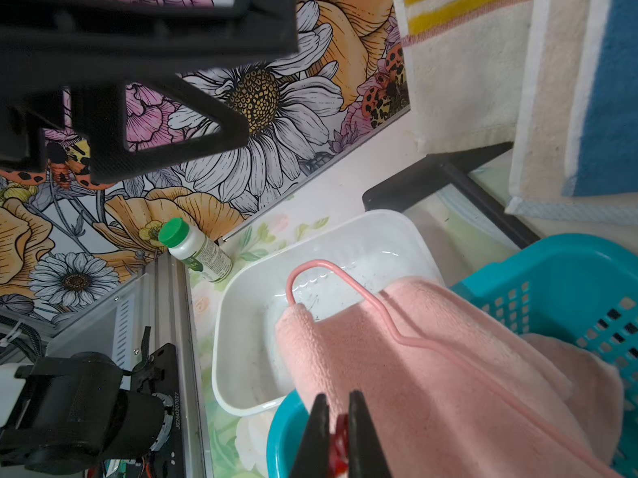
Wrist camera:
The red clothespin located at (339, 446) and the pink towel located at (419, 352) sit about 0.094 meters from each other.
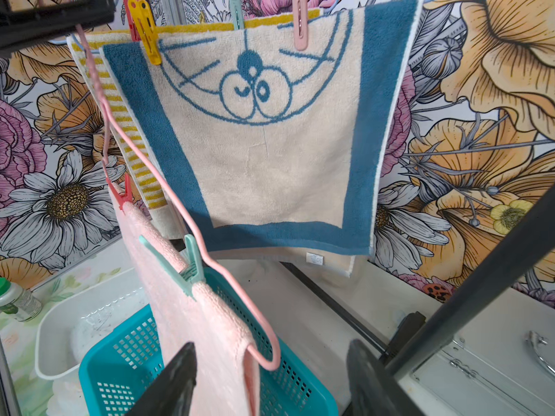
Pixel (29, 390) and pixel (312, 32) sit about 0.731 meters from each other.
